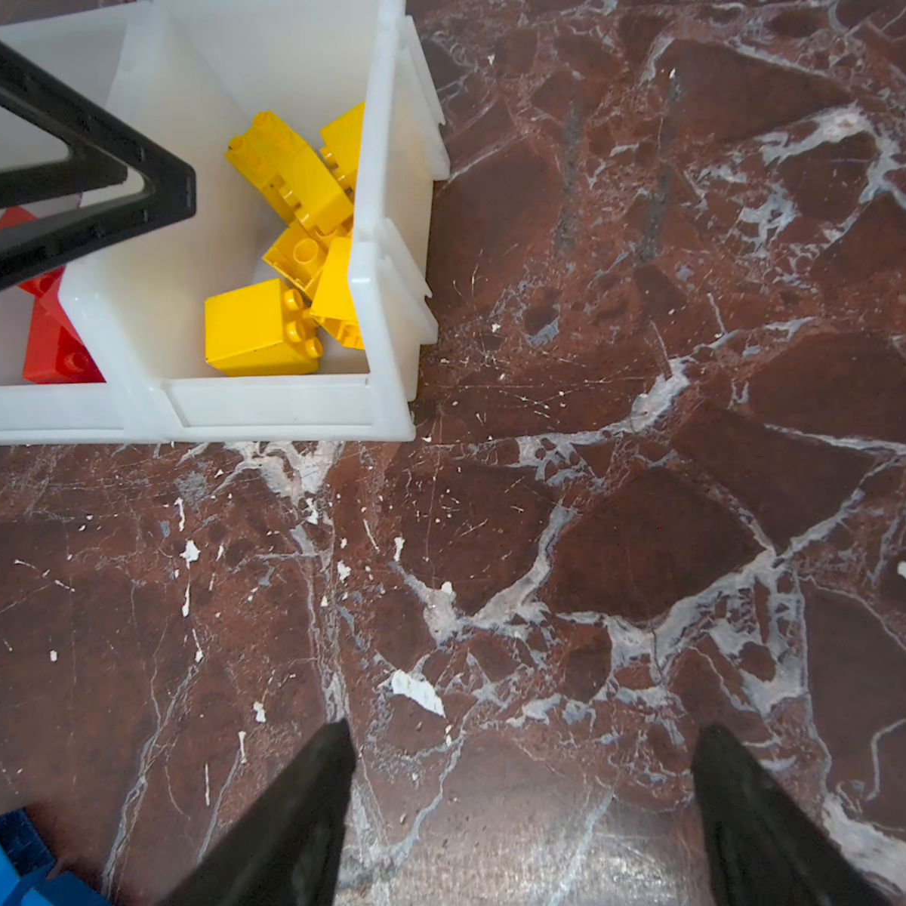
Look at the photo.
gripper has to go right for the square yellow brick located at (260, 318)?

no

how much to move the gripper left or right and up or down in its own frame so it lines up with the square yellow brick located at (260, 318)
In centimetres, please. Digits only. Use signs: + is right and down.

(-11.5, -3.3)

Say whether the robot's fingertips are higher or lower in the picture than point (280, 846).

higher

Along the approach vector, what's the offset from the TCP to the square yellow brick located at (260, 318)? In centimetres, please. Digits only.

17.7

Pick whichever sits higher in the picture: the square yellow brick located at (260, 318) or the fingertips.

the square yellow brick located at (260, 318)

